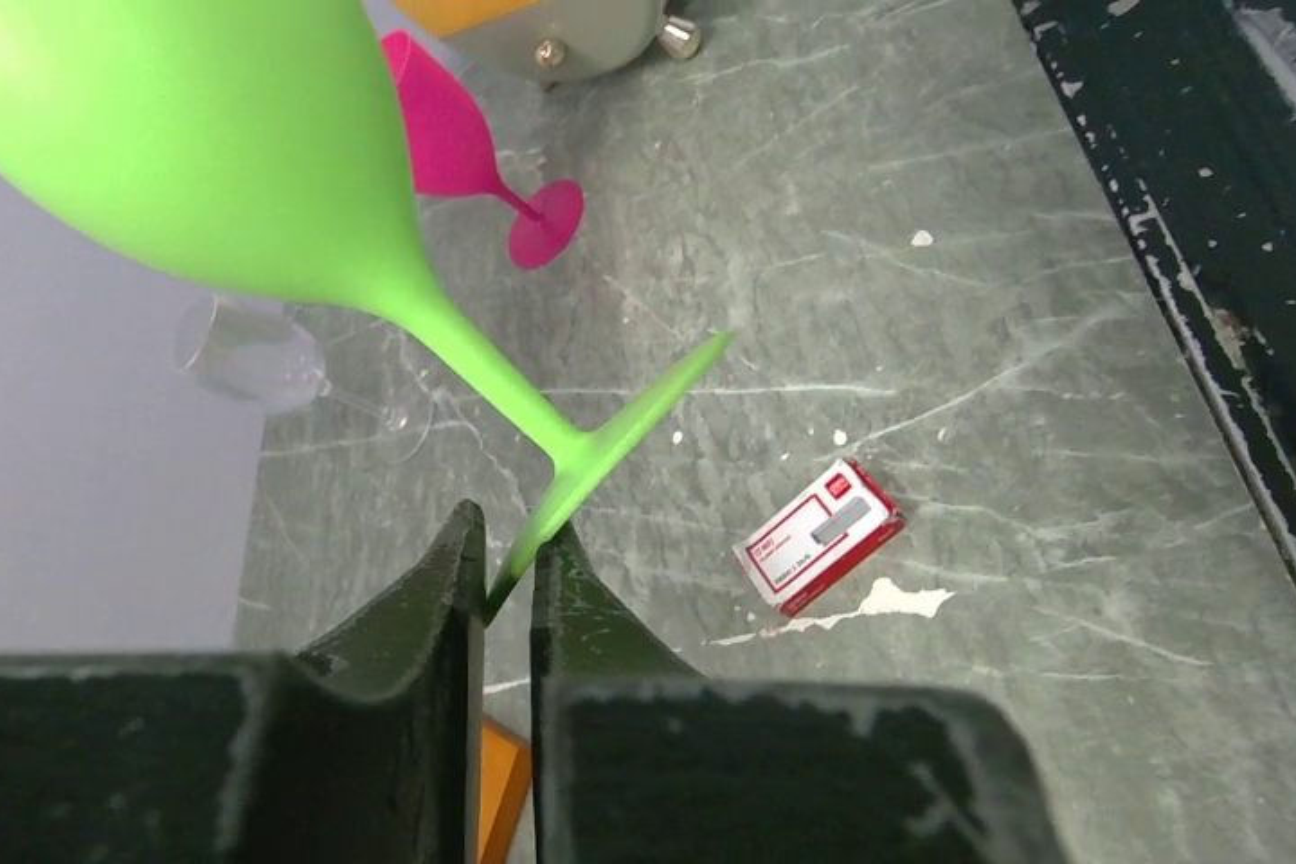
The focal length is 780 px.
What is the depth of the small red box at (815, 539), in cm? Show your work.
Actual size ~ 7.0 cm
Opposite edges: (758, 588), (878, 488)
Size in the image = sqrt((878 - 758)**2 + (588 - 488)**2) = 156 px
Depth = focal length * actual size / size in the image = 780 * 7.0 / 156 = 35.0 cm
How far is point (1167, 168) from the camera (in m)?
0.316
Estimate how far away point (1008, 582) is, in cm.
30.6
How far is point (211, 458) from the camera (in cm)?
75.1
